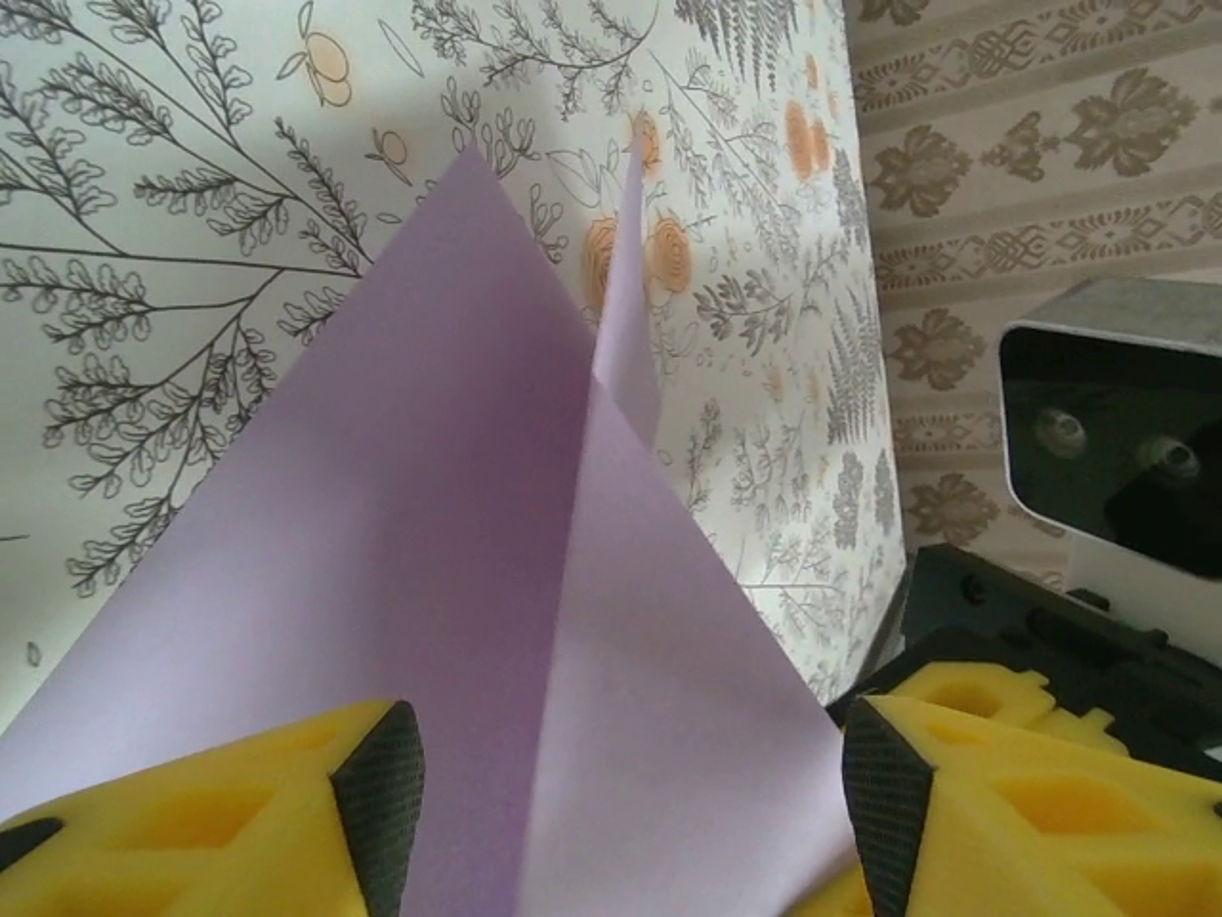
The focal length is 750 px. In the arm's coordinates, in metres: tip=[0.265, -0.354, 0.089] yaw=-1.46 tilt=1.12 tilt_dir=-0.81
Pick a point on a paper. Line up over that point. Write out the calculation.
Paper: at (455, 511)
Going straight down, the gripper lands at: (300, 686)
Offset right in the image ≈ 0.035 m
Offset up in the image ≈ 0.032 m
Image right, in the arm's axes = (cos(yaw), sin(yaw)) = (cos(-1.46), sin(-1.46)) = (0.111, -0.994)
Image up, in the arm's axes = (-sin(yaw), cos(yaw)) = (0.994, 0.111)
Move = offset right × image right + offset up × image up = 0.035 × (0.111, -0.994) + 0.032 × (0.994, 0.111) = (0.036, -0.031) m
Target = tip + move = (0.265, -0.354) + (0.036, -0.031) = (0.301, -0.385) m
Distance to move = √(0.036² + (-0.031)²) = 0.048 m
Lined up before the move (within 0.02 m)? 0.048 ≥ 0.02, so no
